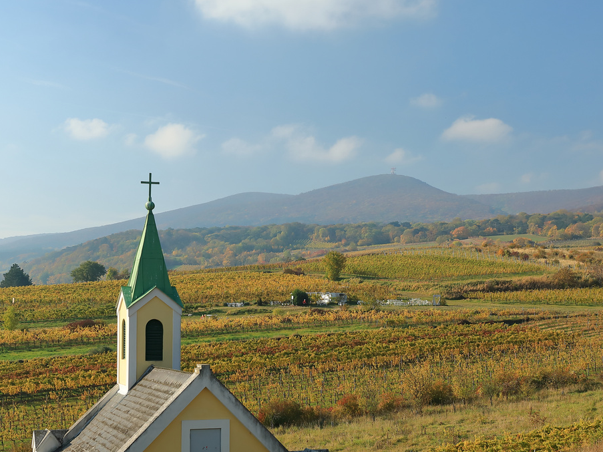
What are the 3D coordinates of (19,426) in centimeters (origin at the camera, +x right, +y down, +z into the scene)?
(-1536, 1095, 3553)

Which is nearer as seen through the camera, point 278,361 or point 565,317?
point 278,361

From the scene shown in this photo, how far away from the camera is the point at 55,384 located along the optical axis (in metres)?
45.8

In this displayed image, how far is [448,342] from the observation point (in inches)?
2287

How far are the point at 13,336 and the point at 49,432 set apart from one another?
56.5m

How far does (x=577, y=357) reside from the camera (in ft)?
160

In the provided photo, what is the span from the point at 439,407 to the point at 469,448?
1217 cm

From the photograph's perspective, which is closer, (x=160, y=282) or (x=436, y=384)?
(x=160, y=282)

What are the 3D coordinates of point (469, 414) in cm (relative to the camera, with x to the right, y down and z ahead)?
(839, 952, 3409)

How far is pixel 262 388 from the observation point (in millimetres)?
43265

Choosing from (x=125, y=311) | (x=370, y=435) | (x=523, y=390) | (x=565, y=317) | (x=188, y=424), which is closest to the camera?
(x=188, y=424)

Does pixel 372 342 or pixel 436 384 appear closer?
pixel 436 384

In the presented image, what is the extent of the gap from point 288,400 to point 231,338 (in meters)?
30.0

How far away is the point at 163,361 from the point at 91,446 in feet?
11.2

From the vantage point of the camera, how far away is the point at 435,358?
170 feet

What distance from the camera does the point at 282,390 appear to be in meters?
42.6

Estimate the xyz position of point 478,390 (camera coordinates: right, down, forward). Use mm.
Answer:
(10262, 9628, 39608)

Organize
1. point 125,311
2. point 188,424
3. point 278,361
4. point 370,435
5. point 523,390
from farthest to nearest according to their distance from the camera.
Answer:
point 278,361 → point 523,390 → point 370,435 → point 125,311 → point 188,424

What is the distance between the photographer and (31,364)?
54.3 m

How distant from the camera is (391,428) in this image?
104ft

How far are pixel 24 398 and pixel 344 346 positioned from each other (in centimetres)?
2722

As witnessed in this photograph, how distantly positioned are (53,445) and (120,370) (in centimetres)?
286

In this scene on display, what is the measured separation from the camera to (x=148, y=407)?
628 inches
